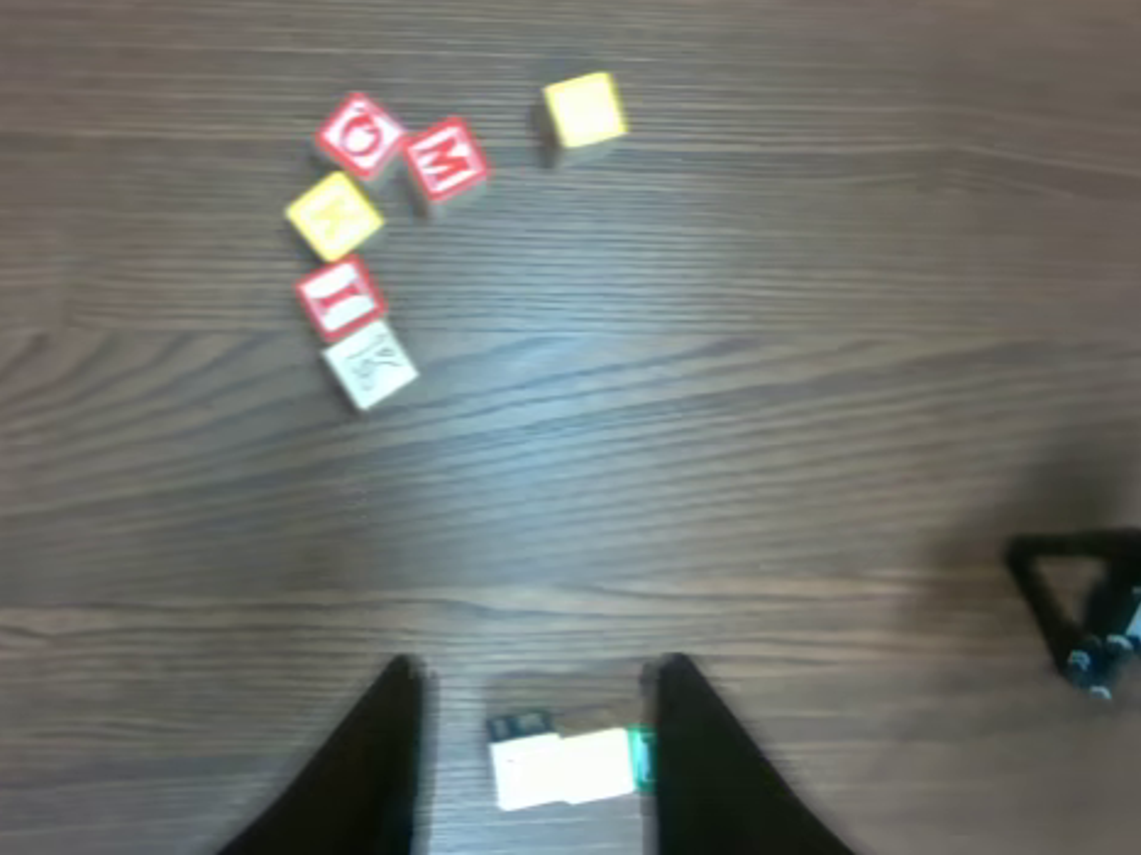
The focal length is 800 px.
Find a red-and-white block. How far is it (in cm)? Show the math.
Pixel: (338, 291)
Edges: (308, 315), (372, 284)
Size in pixels = sqrt((372 - 308)**2 + (315 - 284)**2) = 71 px
Real size ~ 3.0 cm
Distance from the camera = focal length * real size / size in pixels = 800 * 3.0 / 71 = 33.8 cm
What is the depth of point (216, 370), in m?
0.36
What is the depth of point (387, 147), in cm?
34.5
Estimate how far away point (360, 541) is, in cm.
37.1
